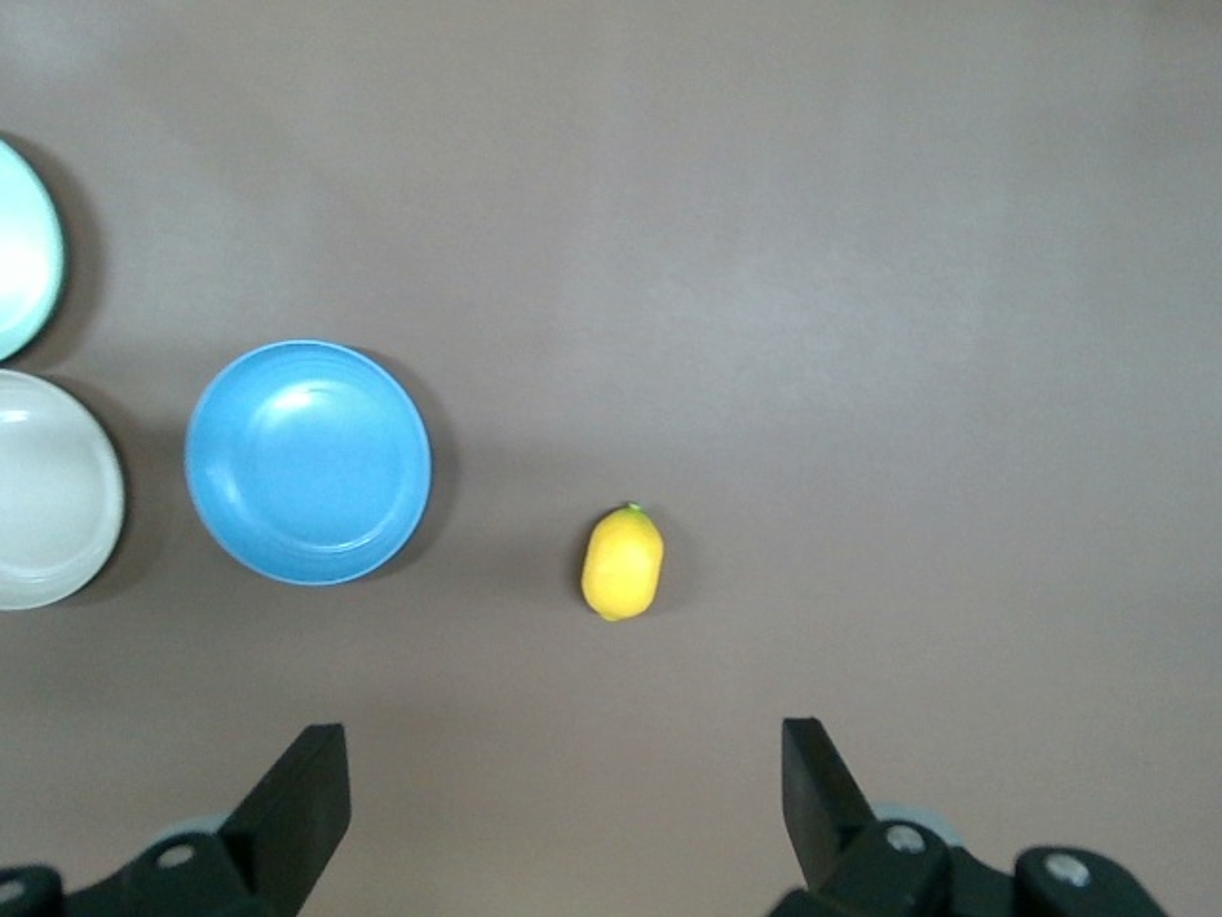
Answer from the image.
**Regardless of apparent size in the photo, which is smaller, the blue plate at pixel x=308, y=440 or the yellow lemon?
[A] the blue plate
[B] the yellow lemon**
B

**Please say whether the yellow lemon appears left or right of the blue plate at pixel x=308, y=440 in the photo.
[A] right
[B] left**
A

